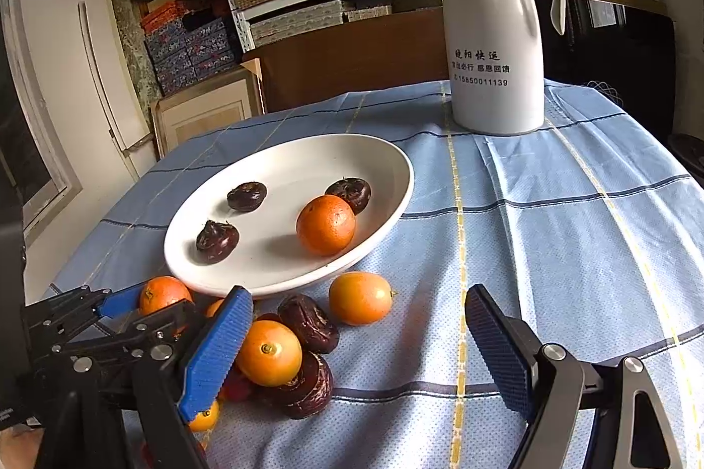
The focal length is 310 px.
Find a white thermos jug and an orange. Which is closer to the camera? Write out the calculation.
White thermos jug: at (490, 9), depth ≈ 29.2 cm
Orange: at (325, 223), depth ≈ 22.5 cm
Depths: 22.5 < 29.2
Answer: orange
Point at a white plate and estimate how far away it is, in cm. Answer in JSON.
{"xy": [269, 261], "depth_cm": 25.4}
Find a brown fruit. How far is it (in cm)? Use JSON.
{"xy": [300, 314], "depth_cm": 16.9}
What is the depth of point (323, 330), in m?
0.169
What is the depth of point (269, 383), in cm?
13.7
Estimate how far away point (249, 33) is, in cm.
111.0
